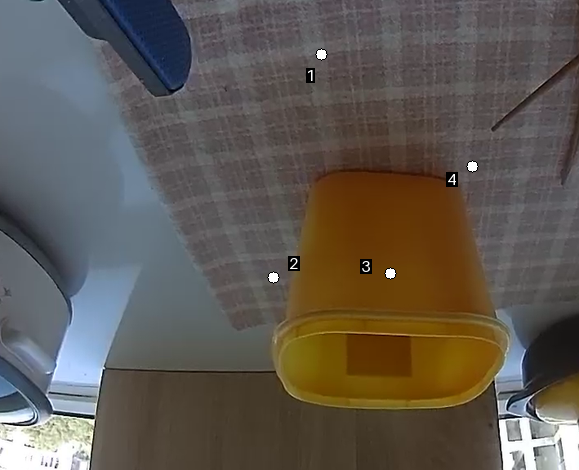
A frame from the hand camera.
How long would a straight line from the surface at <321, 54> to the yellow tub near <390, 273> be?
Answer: 0.143 m
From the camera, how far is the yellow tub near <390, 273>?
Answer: 0.292 m
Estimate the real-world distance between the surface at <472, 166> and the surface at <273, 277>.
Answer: 0.218 m
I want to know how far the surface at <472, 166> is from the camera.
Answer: 0.352 m
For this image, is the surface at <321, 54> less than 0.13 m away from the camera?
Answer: No
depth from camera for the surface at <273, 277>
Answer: 0.481 m
